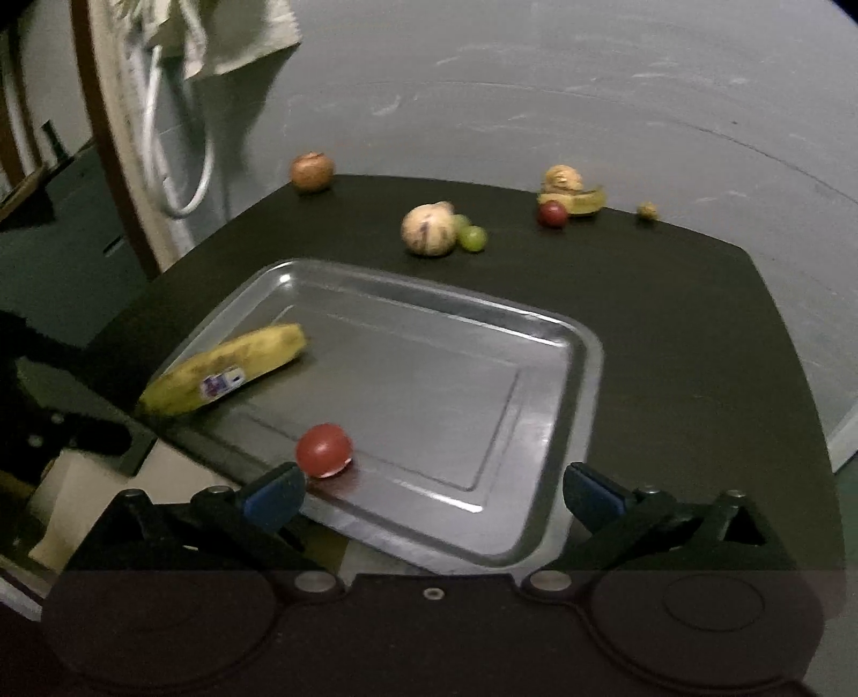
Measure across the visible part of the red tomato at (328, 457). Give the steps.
Physical span ≈ 3.3 cm
Endpoints: (308, 429), (339, 473)
Apparent span = √((339 − 308)² + (473 − 429)²) = 54 px
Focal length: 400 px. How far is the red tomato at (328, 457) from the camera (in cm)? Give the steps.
Depth = focal length × physical span ÷ apparent span = 400 × 3.3 ÷ 54 = 24.4 cm
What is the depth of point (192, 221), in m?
0.723
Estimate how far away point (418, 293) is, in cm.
35.4
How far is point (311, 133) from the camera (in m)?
0.584
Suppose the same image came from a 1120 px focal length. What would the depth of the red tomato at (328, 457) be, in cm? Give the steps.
Depth = focal length × physical span ÷ apparent span = 1120 × 3.3 ÷ 54 = 68.4 cm
